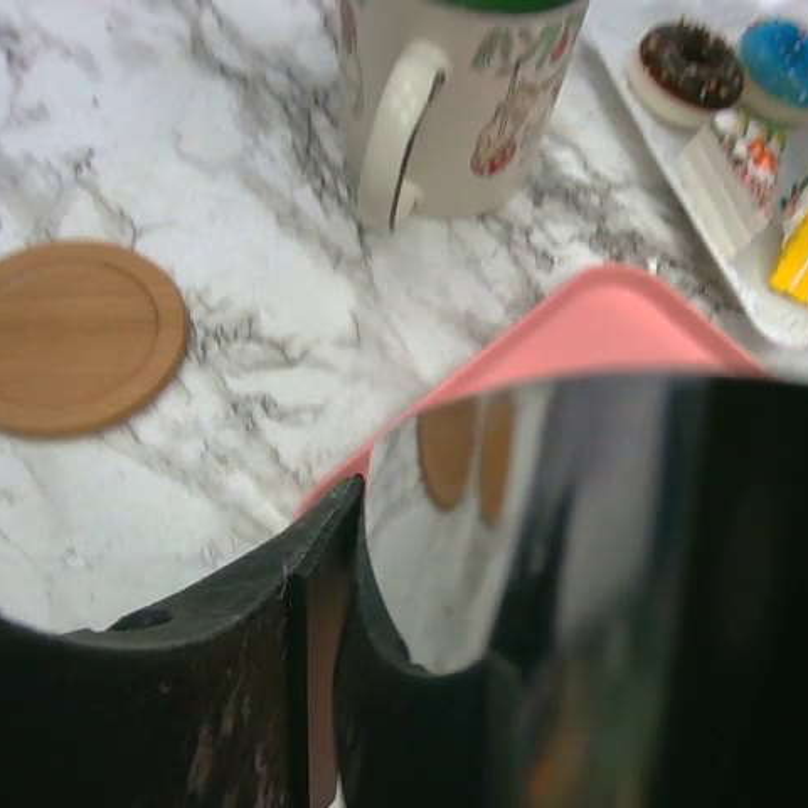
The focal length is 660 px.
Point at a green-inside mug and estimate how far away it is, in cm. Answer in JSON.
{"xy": [465, 101], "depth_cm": 26.4}
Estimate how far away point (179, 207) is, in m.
0.30
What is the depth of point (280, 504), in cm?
25.4
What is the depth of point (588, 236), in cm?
34.4
